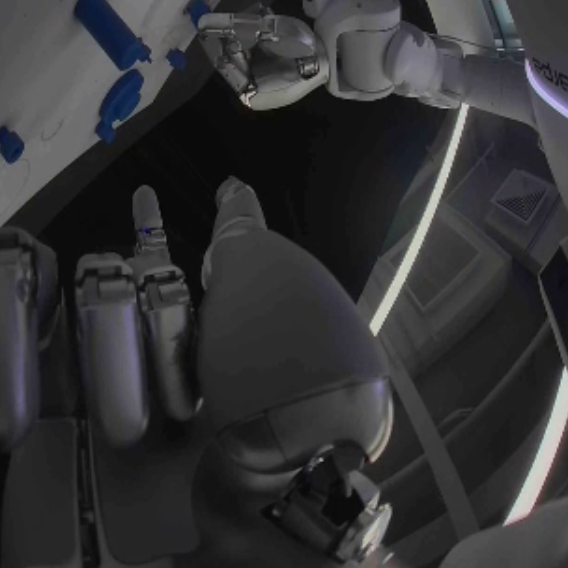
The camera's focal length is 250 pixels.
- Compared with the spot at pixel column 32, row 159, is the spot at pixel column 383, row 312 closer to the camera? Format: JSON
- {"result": false}
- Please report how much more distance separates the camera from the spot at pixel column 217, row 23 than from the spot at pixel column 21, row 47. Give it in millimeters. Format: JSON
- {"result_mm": 130}
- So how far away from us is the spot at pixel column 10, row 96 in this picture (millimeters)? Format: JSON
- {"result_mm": 55}
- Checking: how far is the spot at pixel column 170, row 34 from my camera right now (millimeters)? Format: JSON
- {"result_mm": 196}
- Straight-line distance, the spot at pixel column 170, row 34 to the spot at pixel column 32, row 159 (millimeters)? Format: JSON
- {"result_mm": 184}
